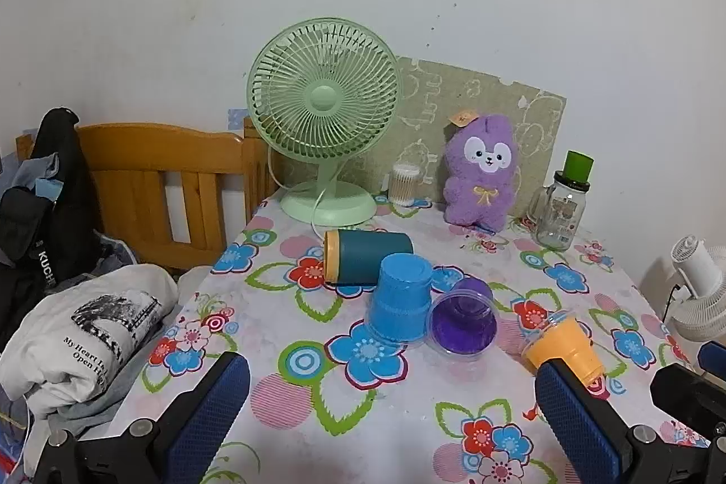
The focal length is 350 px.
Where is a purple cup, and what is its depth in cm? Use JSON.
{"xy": [466, 318], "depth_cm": 37.4}
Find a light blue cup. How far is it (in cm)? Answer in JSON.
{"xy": [401, 300], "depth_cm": 33.6}
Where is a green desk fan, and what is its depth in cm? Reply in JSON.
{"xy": [325, 118], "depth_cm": 43.5}
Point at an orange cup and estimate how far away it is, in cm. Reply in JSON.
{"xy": [564, 347], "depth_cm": 30.7}
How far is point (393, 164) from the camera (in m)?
0.67
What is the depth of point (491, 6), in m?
0.51
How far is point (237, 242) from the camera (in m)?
0.48
